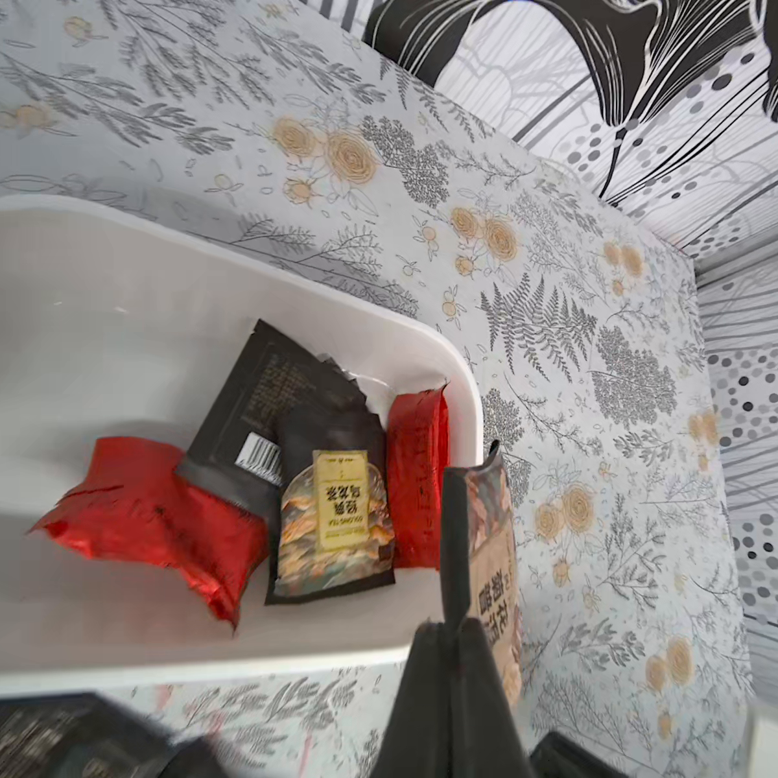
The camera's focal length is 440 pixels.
Operator: Determine whether the tan label near column 341, row 476 is wider than 7cm. Return JSON.
Robot: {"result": false}
Operator: Taking depth into account, what's the distance between the tan label near column 341, row 476 and the barcode near column 260, row 452 in centimeters? Return JSON.
Robot: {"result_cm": 4.8}
Operator: How far back from the lens is the barcode in centimeters? Return JSON.
Robot: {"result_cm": 21.8}
